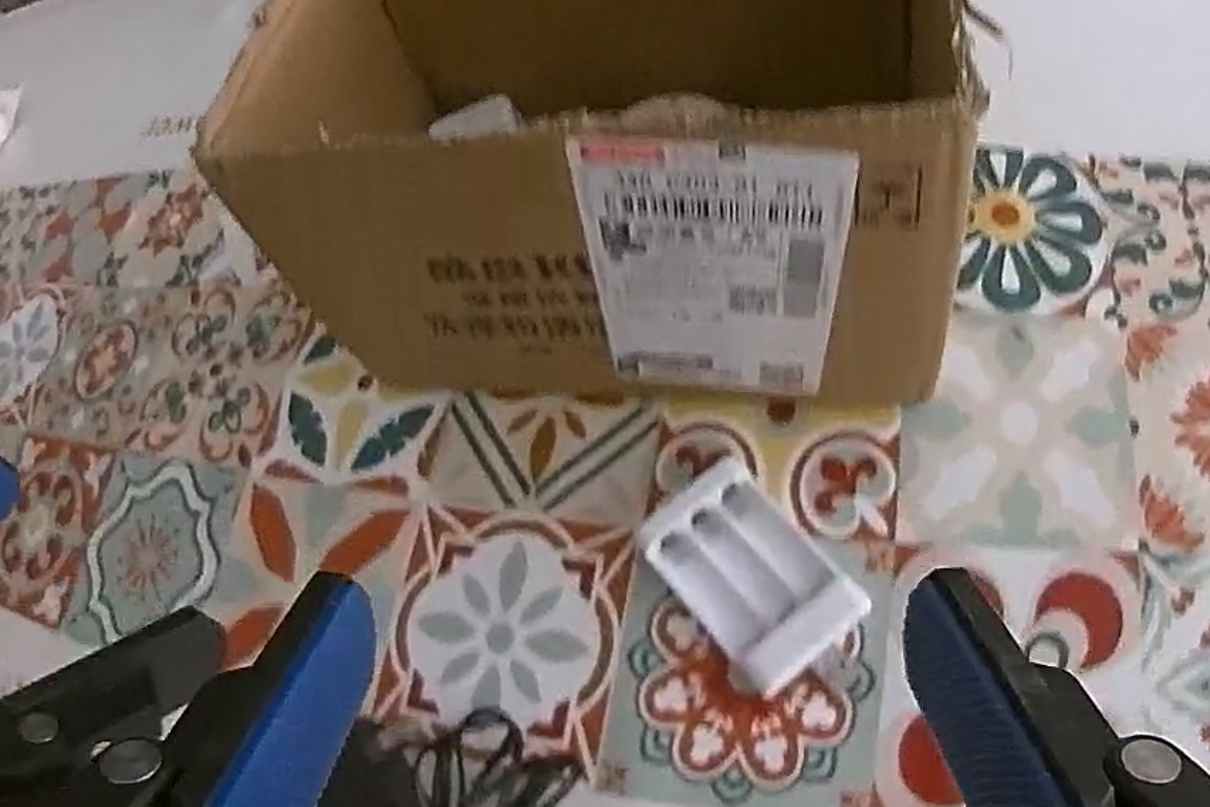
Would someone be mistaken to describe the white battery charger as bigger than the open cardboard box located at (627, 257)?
yes
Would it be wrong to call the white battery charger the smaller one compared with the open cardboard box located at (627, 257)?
no
